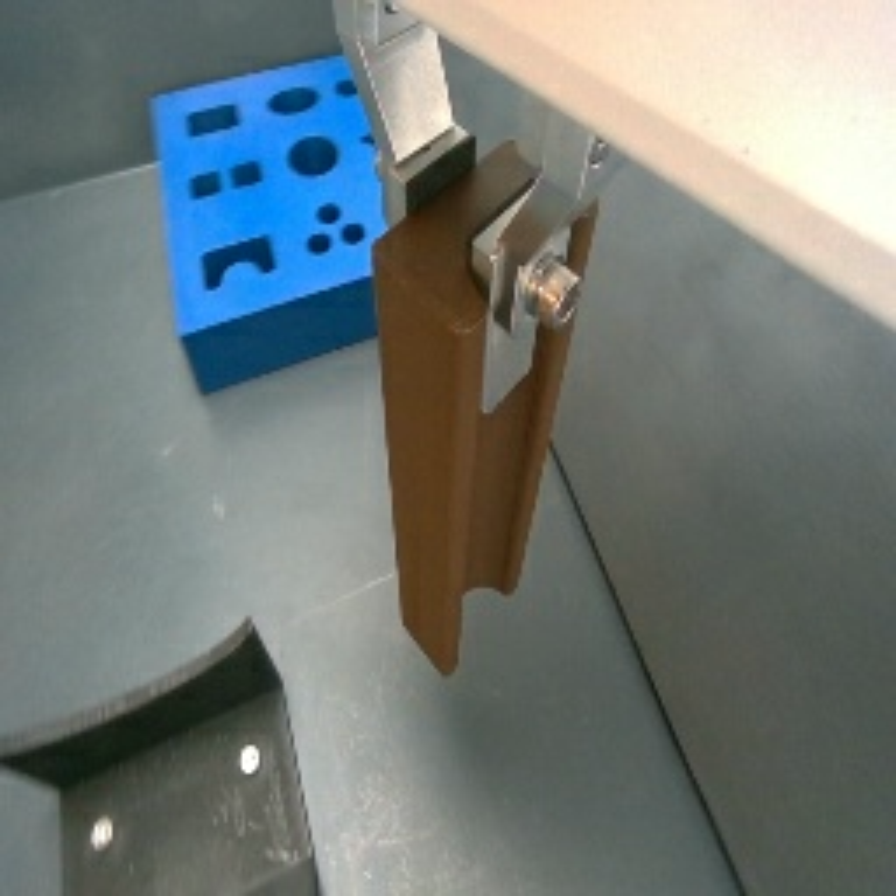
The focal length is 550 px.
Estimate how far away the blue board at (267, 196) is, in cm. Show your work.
Physical size ≈ 22.7 cm
Opposite edges: (248, 78), (295, 358)
Size in the image = sqrt((295 - 248)^2 + (358 - 78)^2) = 284 px
Depth = focal length * physical size / size in the image = 550 * 22.7 / 284 = 44.0 cm
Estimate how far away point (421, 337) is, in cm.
12.7
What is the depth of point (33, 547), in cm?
35.2
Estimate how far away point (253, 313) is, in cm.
37.9
